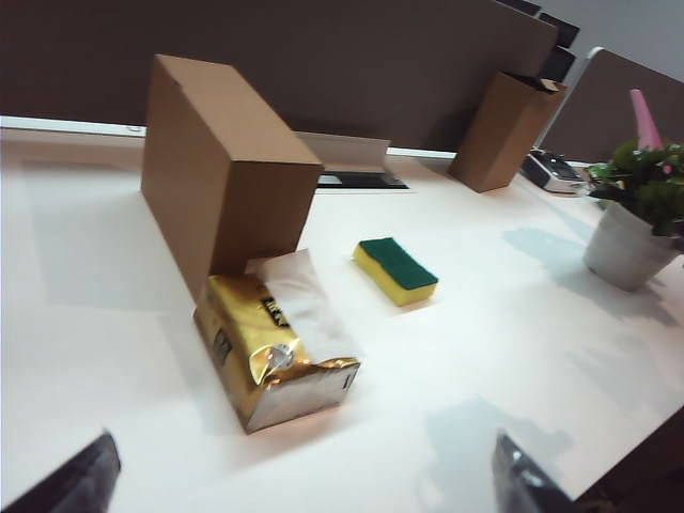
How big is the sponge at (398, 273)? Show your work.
Actual size ≈ 11.0 cm
Edge pixels: (366, 241), (423, 298)
Apparent size = √((423 - 366)² + (298 - 241)²) = 81 px
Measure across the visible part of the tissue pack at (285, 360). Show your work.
Actual size ≈ 13.9 cm
Edge pixels: (247, 275), (309, 412)
Apparent size = √((309 - 247)² + (412 - 275)²) = 150 px
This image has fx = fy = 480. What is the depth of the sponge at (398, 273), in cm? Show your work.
Distance = focal length × actual size / apparent size = 480 × 11.0 / 81 = 65.2 cm
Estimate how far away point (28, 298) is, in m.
0.431
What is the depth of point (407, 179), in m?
1.010
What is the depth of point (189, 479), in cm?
35.4
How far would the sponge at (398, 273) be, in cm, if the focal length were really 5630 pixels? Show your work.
Distance = focal length × actual size / apparent size = 5630 × 11.0 / 81 = 764.6 cm
